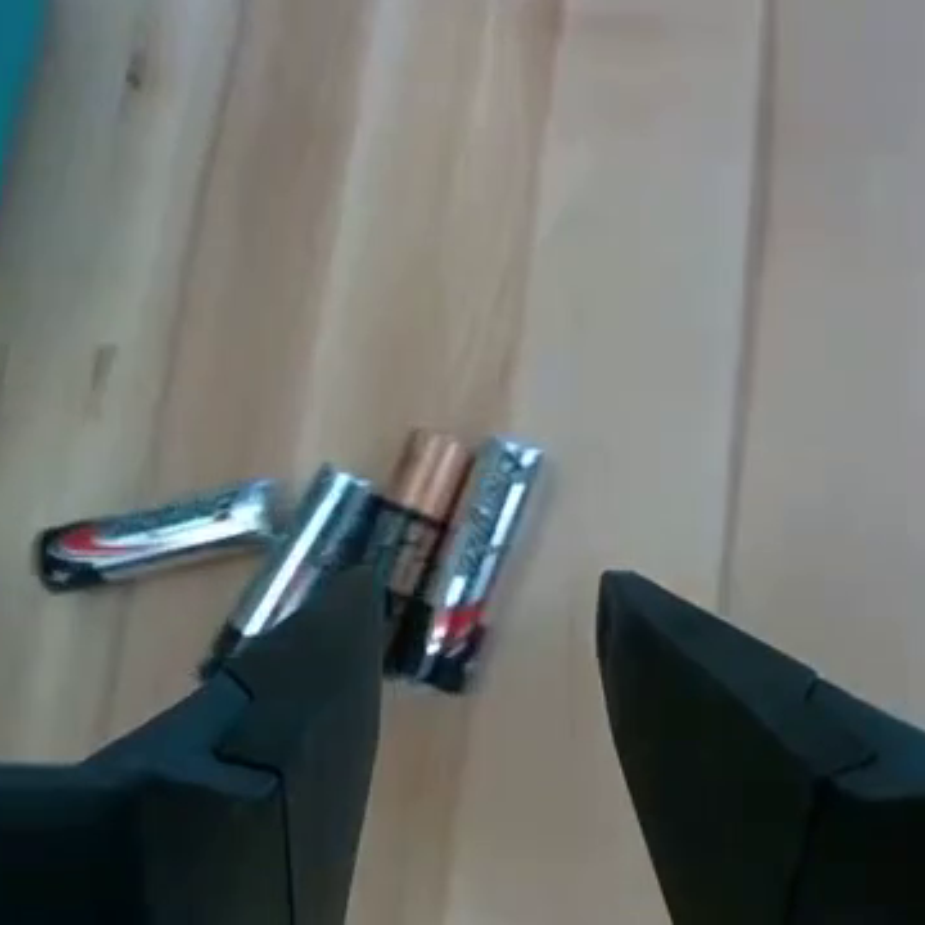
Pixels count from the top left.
Distance between end-effector fingertips and the silvery-grey battery at pixel (101, 551)? I need it in centimetres. Tell me briefly.
approx 9.3 cm

